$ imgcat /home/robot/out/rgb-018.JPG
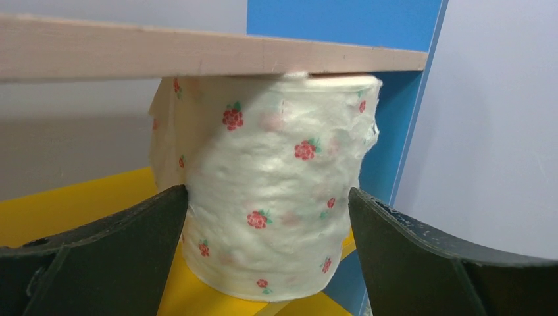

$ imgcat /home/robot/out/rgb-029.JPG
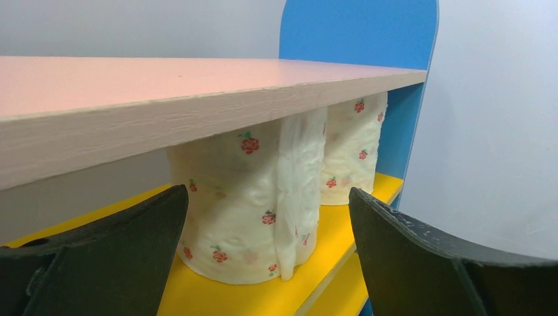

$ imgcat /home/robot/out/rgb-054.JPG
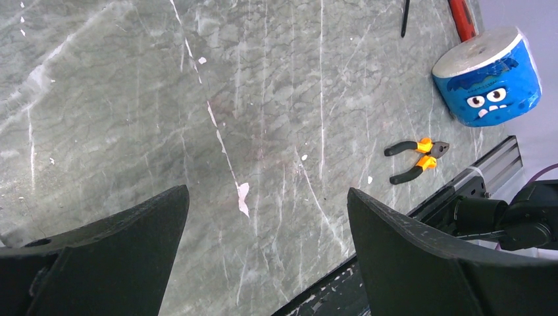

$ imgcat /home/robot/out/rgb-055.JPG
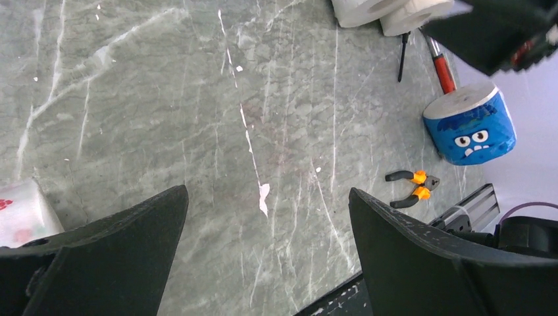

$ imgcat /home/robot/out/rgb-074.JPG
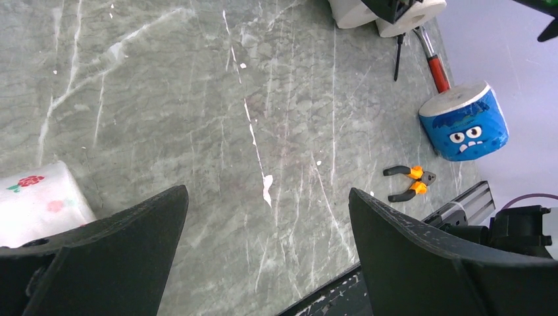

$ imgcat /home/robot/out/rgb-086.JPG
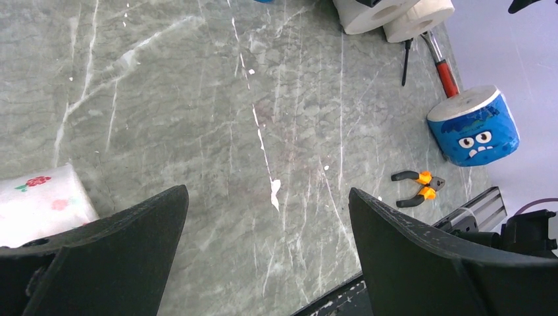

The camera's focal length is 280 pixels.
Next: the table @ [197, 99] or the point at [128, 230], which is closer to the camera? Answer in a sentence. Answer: Between the table @ [197, 99] and the point at [128, 230], the one that comes first in depth is the point at [128, 230].
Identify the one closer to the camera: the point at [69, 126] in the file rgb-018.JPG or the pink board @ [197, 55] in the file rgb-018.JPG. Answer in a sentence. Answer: Of the point at [69, 126] in the file rgb-018.JPG and the pink board @ [197, 55] in the file rgb-018.JPG, nearest the camera position is the pink board @ [197, 55] in the file rgb-018.JPG.
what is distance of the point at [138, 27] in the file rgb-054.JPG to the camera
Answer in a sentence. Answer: The depth at the point at [138, 27] in the file rgb-054.JPG is 234 mm.
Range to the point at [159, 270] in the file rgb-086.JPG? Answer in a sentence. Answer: The range from the camera to the point at [159, 270] in the file rgb-086.JPG is 115 mm.
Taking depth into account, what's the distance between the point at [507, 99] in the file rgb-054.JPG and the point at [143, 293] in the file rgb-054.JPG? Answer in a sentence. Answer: The segment joining the point at [507, 99] in the file rgb-054.JPG and the point at [143, 293] in the file rgb-054.JPG has a length of 481 mm.
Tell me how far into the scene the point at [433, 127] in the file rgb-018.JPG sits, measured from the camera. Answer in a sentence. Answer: The image puts the point at [433, 127] in the file rgb-018.JPG at a depth of 431 mm.
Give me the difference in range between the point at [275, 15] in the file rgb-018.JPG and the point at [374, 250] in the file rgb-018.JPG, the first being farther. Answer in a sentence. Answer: Along the optical axis, the point at [275, 15] in the file rgb-018.JPG is offset behind the point at [374, 250] in the file rgb-018.JPG by 176 mm.
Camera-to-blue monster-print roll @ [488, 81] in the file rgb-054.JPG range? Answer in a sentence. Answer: Relative to the camera, the blue monster-print roll @ [488, 81] in the file rgb-054.JPG sits at a depth of 382 mm.
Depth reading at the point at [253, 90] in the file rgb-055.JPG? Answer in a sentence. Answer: The z-distance from the camera to the point at [253, 90] in the file rgb-055.JPG is 297 mm.
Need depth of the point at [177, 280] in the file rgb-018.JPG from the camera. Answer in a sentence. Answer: By my estimate, the point at [177, 280] in the file rgb-018.JPG is 154 mm from the camera.
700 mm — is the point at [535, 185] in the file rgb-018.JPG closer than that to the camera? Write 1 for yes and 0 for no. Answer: 1
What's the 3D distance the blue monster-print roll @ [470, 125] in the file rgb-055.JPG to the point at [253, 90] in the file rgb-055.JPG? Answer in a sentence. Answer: The point at [253, 90] in the file rgb-055.JPG lies at a distance from the blue monster-print roll @ [470, 125] in the file rgb-055.JPG of about 358 mm.
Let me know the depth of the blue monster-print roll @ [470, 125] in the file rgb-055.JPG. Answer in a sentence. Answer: Measured from the camera, the blue monster-print roll @ [470, 125] in the file rgb-055.JPG is 441 mm away.
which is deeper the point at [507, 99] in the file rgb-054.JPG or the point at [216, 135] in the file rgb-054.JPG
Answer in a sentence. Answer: Between the point at [507, 99] in the file rgb-054.JPG and the point at [216, 135] in the file rgb-054.JPG, the one lying at greater depth is the point at [507, 99] in the file rgb-054.JPG.
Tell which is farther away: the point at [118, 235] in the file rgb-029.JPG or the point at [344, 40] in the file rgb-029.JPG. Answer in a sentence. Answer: Of the point at [118, 235] in the file rgb-029.JPG and the point at [344, 40] in the file rgb-029.JPG, the one farther from the camera is the point at [344, 40] in the file rgb-029.JPG.
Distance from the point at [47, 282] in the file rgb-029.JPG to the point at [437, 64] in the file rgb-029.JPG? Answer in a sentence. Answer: The segment joining the point at [437, 64] in the file rgb-029.JPG and the point at [47, 282] in the file rgb-029.JPG has a length of 594 mm.
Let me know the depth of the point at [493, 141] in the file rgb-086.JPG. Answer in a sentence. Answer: The point at [493, 141] in the file rgb-086.JPG sits 450 mm from the camera.
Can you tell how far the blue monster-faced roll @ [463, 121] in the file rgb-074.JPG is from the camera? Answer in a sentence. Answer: Looking through the camera, the blue monster-faced roll @ [463, 121] in the file rgb-074.JPG is about 457 mm away.
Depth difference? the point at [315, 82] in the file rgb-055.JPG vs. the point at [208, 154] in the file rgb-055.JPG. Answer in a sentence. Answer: From the viewpoint, the point at [315, 82] in the file rgb-055.JPG is farther than the point at [208, 154] in the file rgb-055.JPG by approximately 99 mm.
